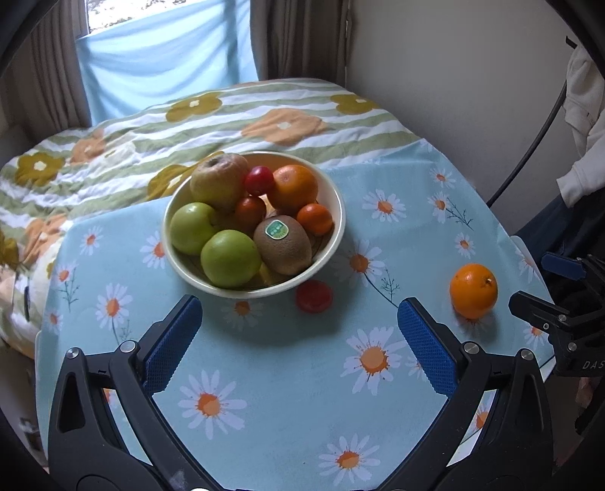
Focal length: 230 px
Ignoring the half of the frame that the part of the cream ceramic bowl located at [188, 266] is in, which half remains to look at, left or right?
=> Right
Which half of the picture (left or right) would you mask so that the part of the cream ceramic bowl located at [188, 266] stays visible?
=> Right
